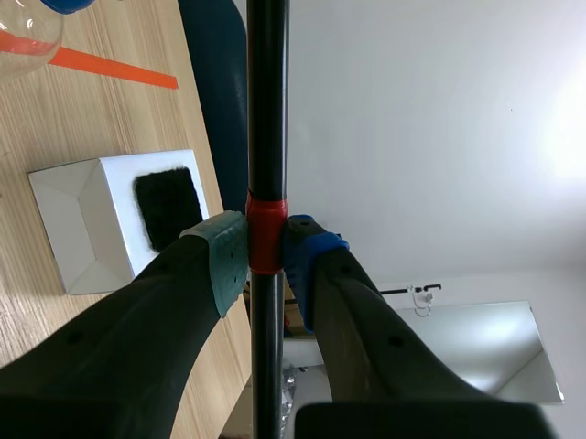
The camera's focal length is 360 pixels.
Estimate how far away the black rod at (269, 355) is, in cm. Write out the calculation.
Physical size ≈ 1.0 cm
Edges: (253, 355), (281, 355)
Size in pixels = 281 − 253 = 28 px
Distance from the camera = focal length × physical size ÷ size in pixels = 360 × 1.0 ÷ 28 = 12.9 cm
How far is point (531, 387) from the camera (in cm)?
249.8
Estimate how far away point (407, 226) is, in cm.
203.0
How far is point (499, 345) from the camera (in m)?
2.506
